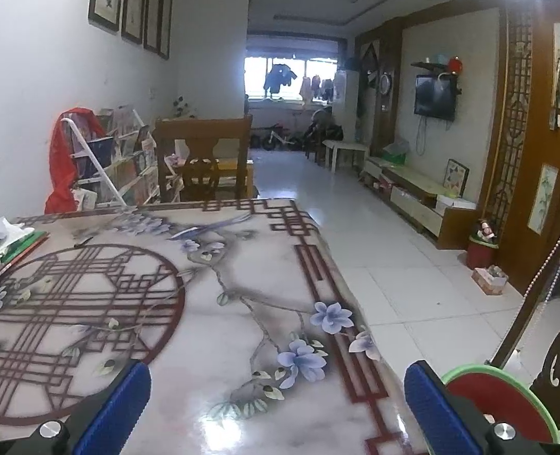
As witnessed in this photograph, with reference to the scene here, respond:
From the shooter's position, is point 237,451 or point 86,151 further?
point 86,151

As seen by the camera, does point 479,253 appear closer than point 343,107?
Yes

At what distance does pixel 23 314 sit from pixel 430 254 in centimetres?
253.2

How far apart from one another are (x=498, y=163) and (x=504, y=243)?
639 millimetres

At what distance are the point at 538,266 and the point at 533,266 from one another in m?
0.055

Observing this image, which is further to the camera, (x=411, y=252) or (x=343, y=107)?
(x=343, y=107)

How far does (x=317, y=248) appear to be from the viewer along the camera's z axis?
0.592m

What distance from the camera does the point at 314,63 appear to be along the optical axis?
16.912ft

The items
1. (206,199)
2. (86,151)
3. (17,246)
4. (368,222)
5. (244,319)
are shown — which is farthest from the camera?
(368,222)

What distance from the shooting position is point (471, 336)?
1424 mm

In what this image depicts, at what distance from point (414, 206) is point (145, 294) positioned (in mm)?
2822

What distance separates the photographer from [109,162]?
1267 millimetres

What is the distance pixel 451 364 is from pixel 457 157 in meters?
2.159

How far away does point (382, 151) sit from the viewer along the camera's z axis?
3.989 meters

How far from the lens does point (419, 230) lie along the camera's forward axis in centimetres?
274.1

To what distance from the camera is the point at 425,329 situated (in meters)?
1.481

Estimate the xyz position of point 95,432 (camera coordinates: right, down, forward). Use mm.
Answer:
(-48, 51, 58)

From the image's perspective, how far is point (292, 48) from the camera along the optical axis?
501.4cm

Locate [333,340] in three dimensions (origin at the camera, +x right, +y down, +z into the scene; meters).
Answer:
(0.065, 0.134, 0.358)

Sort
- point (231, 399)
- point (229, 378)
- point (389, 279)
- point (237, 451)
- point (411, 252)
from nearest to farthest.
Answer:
point (237, 451), point (231, 399), point (229, 378), point (389, 279), point (411, 252)

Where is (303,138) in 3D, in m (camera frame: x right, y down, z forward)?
(0.414, -1.627, 5.572)

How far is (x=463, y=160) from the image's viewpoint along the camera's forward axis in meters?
2.579

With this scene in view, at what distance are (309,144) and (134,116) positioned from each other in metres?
3.974
